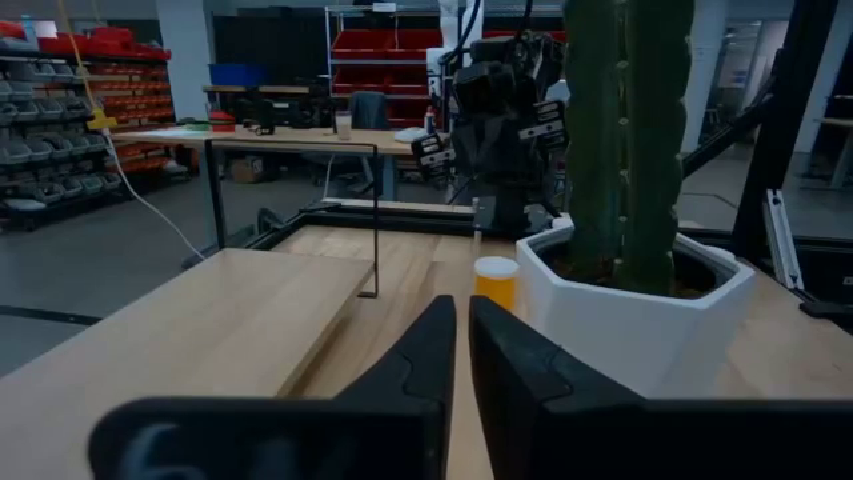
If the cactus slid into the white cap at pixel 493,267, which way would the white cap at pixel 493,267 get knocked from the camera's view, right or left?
left
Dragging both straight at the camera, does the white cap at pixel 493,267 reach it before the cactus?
no
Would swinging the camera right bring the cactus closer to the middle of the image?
yes
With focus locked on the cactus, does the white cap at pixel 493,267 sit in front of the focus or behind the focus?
behind the focus
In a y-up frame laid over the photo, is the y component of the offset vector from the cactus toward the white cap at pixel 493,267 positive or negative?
negative
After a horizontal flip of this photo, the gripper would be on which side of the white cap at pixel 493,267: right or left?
right
